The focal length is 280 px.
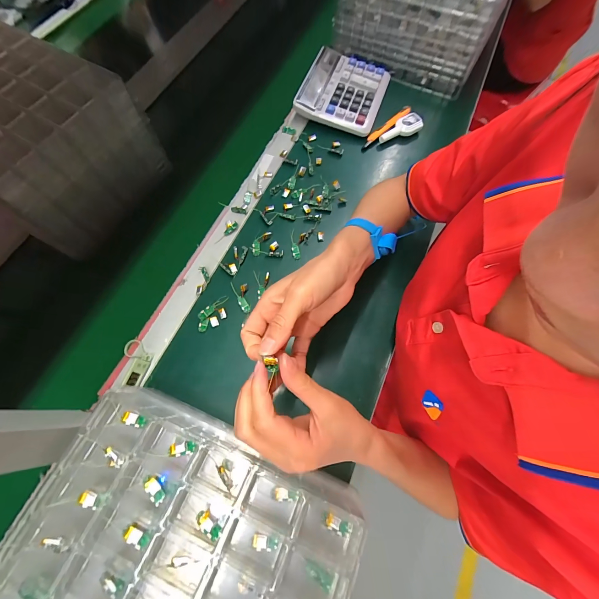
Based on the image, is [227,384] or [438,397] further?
[227,384]

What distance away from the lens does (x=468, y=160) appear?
0.957 ft

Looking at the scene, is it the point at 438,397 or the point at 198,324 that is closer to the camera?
the point at 438,397

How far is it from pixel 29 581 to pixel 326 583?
0.875 ft

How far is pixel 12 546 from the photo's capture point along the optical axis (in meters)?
0.246

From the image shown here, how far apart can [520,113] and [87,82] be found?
530mm

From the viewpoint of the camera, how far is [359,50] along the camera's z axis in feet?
1.932

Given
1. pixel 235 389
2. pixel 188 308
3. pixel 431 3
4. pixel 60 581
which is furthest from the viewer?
pixel 431 3

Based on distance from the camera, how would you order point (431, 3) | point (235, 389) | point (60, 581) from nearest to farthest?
point (60, 581)
point (235, 389)
point (431, 3)

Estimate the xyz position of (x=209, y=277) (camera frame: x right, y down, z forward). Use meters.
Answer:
(-0.143, -0.035, 0.442)

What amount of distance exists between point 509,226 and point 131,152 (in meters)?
0.540

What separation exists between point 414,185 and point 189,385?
39.4cm

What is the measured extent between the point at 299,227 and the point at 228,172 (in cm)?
27.7

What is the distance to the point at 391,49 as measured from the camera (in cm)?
56.1

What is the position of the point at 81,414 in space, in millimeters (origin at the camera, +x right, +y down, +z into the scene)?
(-263, 138, 337)

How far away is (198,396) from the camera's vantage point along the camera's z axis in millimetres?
379

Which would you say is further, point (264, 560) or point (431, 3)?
point (431, 3)

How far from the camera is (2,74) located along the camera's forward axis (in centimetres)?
38.5

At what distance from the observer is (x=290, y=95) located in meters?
0.815

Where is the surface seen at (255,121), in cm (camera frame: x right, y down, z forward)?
(-14.0, -56.2, 88.3)

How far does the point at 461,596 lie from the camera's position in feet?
3.085

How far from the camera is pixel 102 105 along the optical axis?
1.308 feet

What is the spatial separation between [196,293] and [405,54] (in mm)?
622
